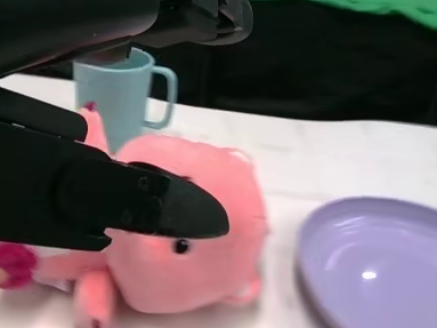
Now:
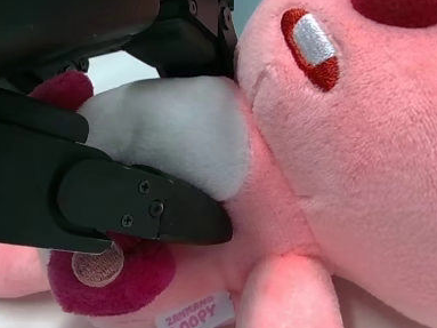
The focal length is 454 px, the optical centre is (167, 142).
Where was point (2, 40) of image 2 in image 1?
on the gripper
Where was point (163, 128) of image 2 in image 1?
hidden
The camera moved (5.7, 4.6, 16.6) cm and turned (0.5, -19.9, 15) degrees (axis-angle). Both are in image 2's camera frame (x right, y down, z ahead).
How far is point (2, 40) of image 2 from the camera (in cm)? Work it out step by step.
Same point in image 1: it moves with the camera, so can't triangulate
Depth by eye ≈ 6.6 cm
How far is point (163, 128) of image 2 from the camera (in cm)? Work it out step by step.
Same point in image 1: hidden, so can't triangulate
Depth by eye ≈ 11.6 cm
